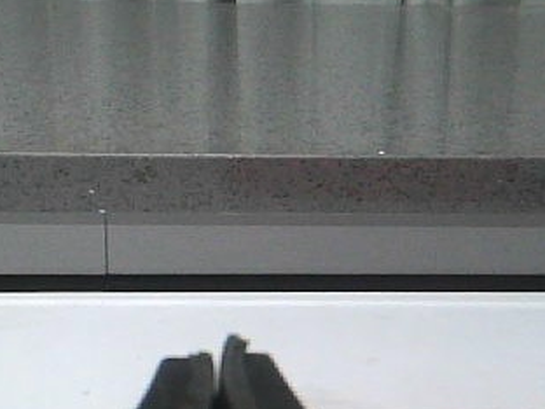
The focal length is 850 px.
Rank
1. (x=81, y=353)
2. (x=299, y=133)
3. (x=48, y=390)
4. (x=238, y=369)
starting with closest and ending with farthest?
1. (x=238, y=369)
2. (x=48, y=390)
3. (x=81, y=353)
4. (x=299, y=133)

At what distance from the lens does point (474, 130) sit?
23.55 inches

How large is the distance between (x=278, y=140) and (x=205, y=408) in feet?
1.52

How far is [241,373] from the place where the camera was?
11.5 centimetres

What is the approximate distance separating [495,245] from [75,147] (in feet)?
0.93

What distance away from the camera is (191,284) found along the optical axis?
581 mm

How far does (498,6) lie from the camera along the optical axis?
115.9cm

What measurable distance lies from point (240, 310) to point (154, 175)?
103mm

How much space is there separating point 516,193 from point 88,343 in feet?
0.93

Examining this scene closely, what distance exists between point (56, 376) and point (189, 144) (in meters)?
0.17

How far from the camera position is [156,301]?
1.826 feet

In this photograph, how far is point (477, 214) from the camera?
0.57m

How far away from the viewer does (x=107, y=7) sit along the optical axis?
3.405 ft

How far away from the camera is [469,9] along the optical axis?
1082 mm

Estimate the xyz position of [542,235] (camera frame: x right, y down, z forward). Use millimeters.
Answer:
(176, 20, 576)

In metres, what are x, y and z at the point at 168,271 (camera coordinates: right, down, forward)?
(-0.070, 0.045, 0.573)

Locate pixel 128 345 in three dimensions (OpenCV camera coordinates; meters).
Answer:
(-0.086, 0.084, 0.506)

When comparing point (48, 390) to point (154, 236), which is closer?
point (48, 390)

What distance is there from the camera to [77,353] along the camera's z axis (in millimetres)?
493

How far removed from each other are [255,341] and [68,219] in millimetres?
146

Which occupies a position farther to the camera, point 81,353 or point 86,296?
point 86,296

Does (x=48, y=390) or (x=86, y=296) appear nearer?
(x=48, y=390)

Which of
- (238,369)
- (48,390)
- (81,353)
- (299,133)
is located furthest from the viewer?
(299,133)
